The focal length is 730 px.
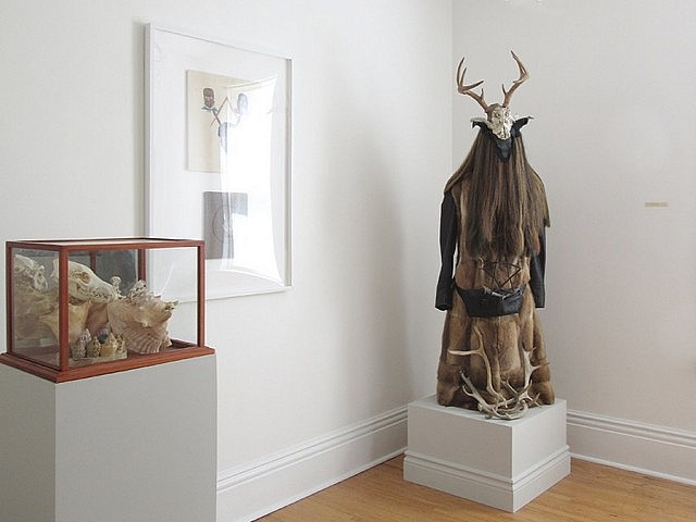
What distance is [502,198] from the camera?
3.04 metres

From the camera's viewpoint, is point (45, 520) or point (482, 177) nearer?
point (45, 520)

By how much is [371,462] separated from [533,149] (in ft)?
5.73

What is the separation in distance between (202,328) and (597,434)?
2.34 meters

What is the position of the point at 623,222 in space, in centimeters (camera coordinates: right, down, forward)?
(129, -18, 342)

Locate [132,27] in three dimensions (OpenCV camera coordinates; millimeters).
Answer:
(-705, -761, 2379)

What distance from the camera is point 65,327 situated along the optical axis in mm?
1643

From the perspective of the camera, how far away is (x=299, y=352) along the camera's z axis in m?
3.07

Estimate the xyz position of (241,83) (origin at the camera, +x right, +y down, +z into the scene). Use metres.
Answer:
(-0.40, -0.67, 2.73)

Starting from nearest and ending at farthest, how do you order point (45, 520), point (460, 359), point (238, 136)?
point (45, 520), point (238, 136), point (460, 359)

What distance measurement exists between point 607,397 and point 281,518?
1.68m

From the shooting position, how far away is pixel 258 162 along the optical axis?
2.82m

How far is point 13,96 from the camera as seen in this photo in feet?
6.85

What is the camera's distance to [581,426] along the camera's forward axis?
11.8 ft

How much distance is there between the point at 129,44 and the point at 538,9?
2158 millimetres

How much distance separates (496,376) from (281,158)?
50.9 inches

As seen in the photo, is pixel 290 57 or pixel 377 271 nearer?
pixel 290 57

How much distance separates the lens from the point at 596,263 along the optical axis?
3506 mm

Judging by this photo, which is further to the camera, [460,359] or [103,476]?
[460,359]

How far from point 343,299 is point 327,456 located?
0.69 metres

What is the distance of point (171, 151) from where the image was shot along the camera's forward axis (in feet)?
8.19

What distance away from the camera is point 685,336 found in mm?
3273

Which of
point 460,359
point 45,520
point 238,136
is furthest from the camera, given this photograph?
point 460,359
